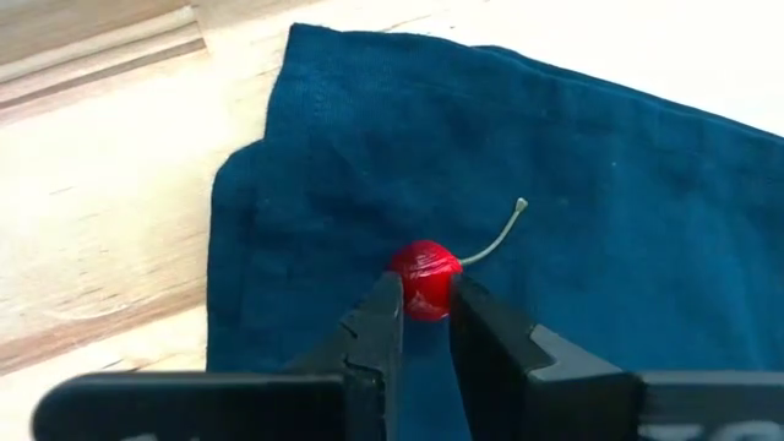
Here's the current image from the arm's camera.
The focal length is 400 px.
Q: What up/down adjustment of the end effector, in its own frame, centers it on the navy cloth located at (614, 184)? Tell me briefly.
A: Looks like 2.4 cm up.
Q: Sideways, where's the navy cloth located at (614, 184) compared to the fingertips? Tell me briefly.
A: Best guess: 6.1 cm to the right.
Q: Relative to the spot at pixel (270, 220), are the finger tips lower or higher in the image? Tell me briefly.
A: The finger tips are lower in the image.
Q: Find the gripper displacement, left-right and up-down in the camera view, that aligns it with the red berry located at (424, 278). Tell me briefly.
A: Go 0.2 cm to the left and 0.4 cm up.
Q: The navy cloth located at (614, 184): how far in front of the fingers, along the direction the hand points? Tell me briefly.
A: It's 2.8 cm.
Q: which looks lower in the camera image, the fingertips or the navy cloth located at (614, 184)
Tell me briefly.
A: The fingertips are lower in the camera image.
